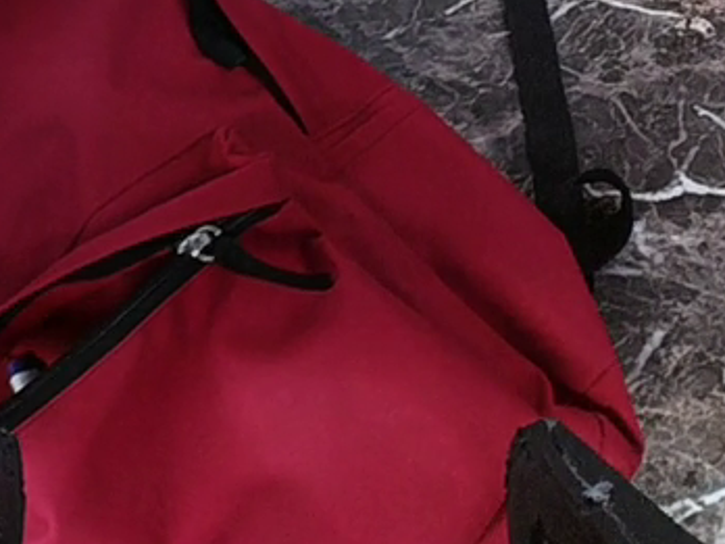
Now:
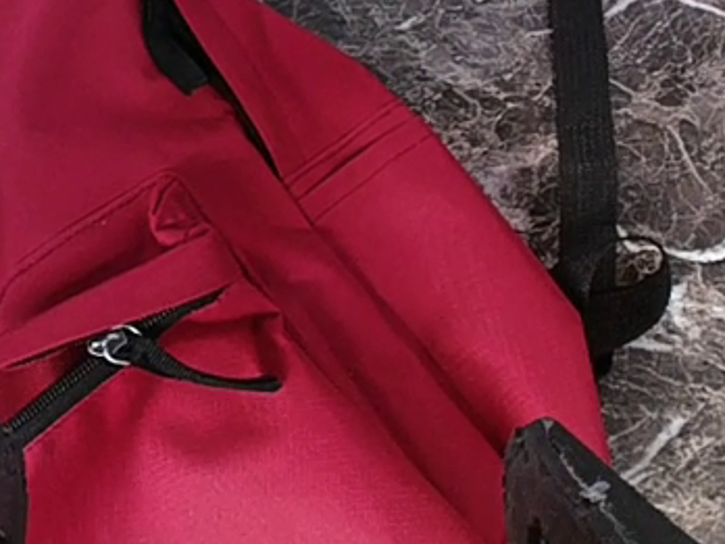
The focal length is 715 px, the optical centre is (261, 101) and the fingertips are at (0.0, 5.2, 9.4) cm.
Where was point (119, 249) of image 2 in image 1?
[187, 184]
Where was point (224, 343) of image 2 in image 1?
[284, 252]
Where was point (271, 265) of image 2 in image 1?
[312, 196]
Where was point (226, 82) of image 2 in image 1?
[261, 61]
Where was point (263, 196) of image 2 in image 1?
[300, 147]
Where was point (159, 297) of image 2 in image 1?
[235, 200]
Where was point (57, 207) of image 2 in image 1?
[123, 161]
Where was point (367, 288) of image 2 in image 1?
[388, 225]
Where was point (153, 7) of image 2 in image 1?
[196, 4]
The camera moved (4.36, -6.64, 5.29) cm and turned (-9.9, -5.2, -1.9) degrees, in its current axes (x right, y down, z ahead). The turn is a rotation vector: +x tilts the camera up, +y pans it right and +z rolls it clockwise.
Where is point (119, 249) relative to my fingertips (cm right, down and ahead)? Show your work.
Same point in image 1: (187, 184)
Lens distortion: small
Corrected for the turn = (187, 184) rotated by (9.9, 5.2, 1.9) degrees = (252, 58)
Parallax in y = 58 - 249 = -191 px
Pixels from centre = 58 - 101 = -43 px
Depth = (focal length * move down - pixels from centre * move ahead) / parallax = (715 * (-6.64) - (-43) * 5.29) / (-191) = (-4747.6 - (-227.47)) / (-191) = -4520.13 / (-191) = 23.7 cm
Right of the camera = (x - centre x) * depth / focal length = (119 - 261) * 23.7 / 715 = -4.7 cm
Down from the camera = (y - centre y) * depth / focal length = (249 - 101) * 23.7 / 715 = 4.9 cm
From the fingertips = (right, down, depth) - fingertips = (-4.7, 4.9, 23.7) - (0.0, 5.2, 9.4) = (-4.7, -0.3, 14.3) cm
Between the fingers? no
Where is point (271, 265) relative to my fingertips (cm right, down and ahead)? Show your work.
Same point in image 1: (312, 196)
Lens distortion: small
Corrected for the turn = (312, 196) rotated by (9.9, 5.2, 1.9) degrees = (376, 75)
Parallax in y = 75 - 265 = -190 px
Pixels from centre = 75 - 101 = -26 px
Depth = (focal length * move down - pixels from centre * move ahead) / parallax = (715 * (-6.64) - (-26) * 5.29) / (-190) = (-4747.6 - (-137.54)) / (-190) = -4610.06 / (-190) = 24.3 cm
Right of the camera = (x - centre x) * depth / focal length = (271 - 261) * 24.3 / 715 = 0.3 cm
Down from the camera = (y - centre y) * depth / focal length = (265 - 101) * 24.3 / 715 = 5.6 cm
From the fingertips = (right, down, depth) - fingertips = (0.3, 5.6, 24.3) - (0.0, 5.2, 9.4) = (0.3, 0.4, 14.9) cm
Between the fingers? no
